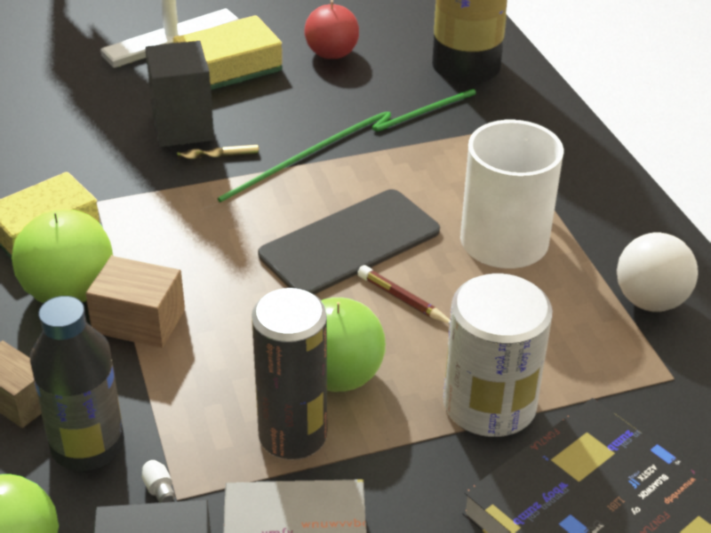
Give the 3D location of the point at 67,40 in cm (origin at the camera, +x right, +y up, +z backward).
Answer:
(-32.4, 25.5, -138.8)

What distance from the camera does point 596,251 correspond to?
112.3 cm

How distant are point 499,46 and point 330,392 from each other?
0.508 m

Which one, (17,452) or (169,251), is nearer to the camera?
(17,452)

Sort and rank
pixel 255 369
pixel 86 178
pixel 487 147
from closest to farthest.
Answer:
pixel 255 369
pixel 487 147
pixel 86 178

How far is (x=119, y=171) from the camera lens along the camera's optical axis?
3.951 ft

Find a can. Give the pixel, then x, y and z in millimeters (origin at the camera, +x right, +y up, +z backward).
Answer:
(291, 372), at (-45, -75, -865)

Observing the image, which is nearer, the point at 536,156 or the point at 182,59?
the point at 536,156

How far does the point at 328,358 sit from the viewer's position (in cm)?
94.2

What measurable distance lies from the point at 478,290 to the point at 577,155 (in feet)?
1.214

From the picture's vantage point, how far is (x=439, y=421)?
3.163ft

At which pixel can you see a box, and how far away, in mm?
(179, 92), 1200 mm

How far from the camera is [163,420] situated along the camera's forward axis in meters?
0.961

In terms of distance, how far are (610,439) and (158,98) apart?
21.86 inches

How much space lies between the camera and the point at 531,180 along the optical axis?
1039mm

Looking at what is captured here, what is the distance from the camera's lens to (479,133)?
1.083 m

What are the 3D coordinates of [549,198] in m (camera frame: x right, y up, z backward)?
(0.168, 0.059, -1.067)

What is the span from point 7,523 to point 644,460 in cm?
45.4

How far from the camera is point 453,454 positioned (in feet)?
3.087
